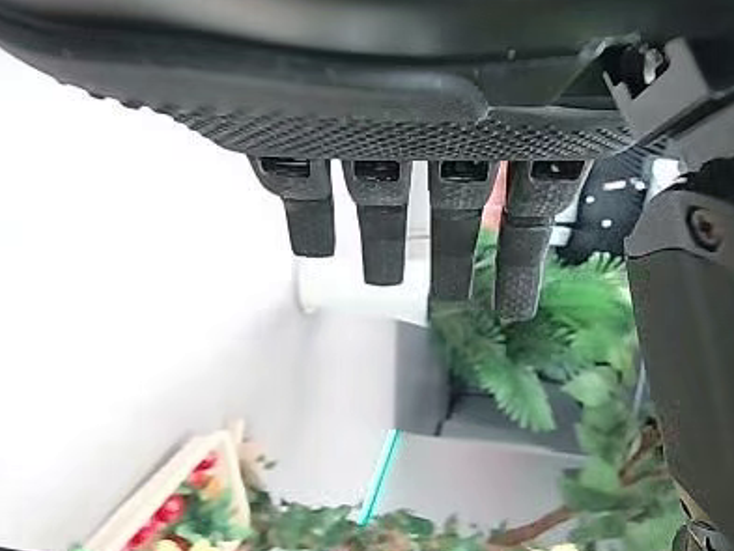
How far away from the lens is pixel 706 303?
6.7 centimetres

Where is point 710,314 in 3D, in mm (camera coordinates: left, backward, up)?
(-42, -66, -5)

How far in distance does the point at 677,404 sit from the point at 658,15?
0.176ft

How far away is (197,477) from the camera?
1.268m

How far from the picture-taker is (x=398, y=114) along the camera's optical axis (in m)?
0.063

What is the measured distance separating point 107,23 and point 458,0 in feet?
0.107

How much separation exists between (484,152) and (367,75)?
4.5 centimetres

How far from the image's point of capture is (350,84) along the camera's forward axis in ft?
0.192

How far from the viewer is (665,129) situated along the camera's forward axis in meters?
0.065

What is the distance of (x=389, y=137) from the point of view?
0.091 meters

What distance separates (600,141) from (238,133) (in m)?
0.056

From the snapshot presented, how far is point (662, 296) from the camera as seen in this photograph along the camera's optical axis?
74 millimetres

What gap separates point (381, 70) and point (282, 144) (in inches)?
1.62

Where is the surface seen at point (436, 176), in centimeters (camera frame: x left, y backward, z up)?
(-1.6, -13.2, 2.2)

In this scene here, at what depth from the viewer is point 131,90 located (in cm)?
6.5

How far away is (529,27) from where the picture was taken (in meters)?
0.051

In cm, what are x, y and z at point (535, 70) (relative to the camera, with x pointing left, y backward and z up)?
(-1.7, -5.8, 2.0)
